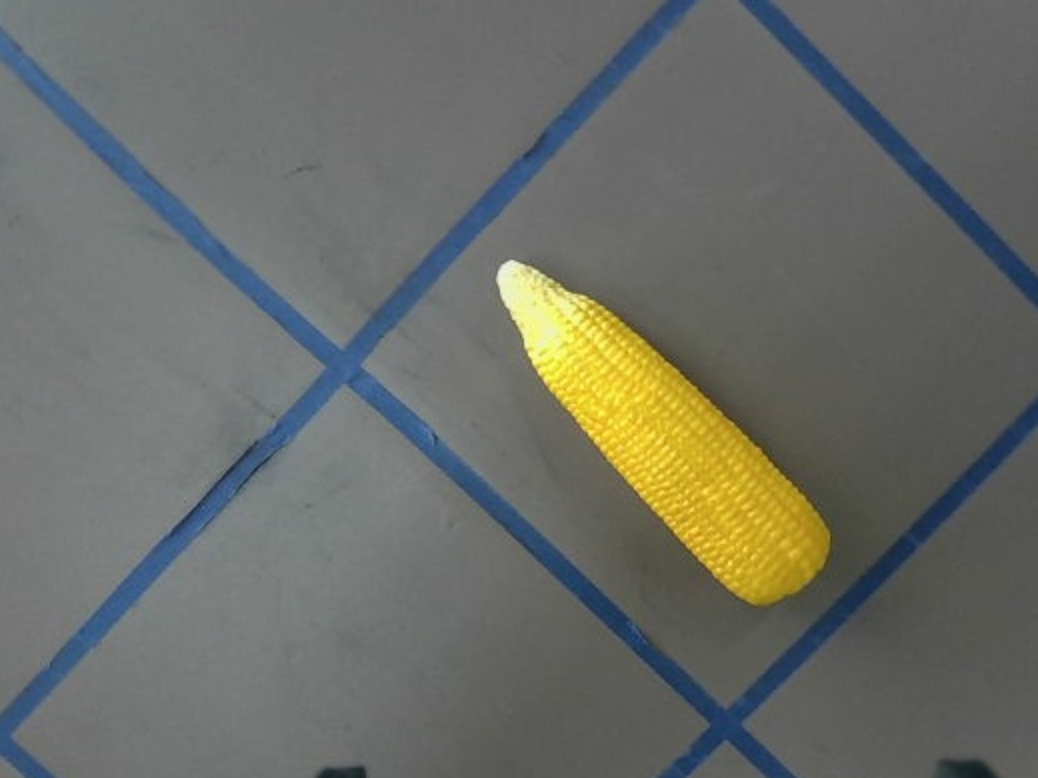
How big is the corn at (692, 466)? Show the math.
Physical size ≈ 18.1 cm
Edges: (502, 265), (803, 583)
Size in pixels = √((803 − 502)² + (583 − 265)²) = 438 px
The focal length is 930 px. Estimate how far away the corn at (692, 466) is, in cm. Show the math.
Depth = focal length × physical size ÷ size in pixels = 930 × 18.1 ÷ 438 = 38.4 cm
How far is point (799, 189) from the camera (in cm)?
40.9
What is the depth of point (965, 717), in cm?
43.3
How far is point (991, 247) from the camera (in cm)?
41.3
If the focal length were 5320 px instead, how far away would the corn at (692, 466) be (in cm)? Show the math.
Depth = focal length × physical size ÷ size in pixels = 5320 × 18.1 ÷ 438 = 219.8 cm
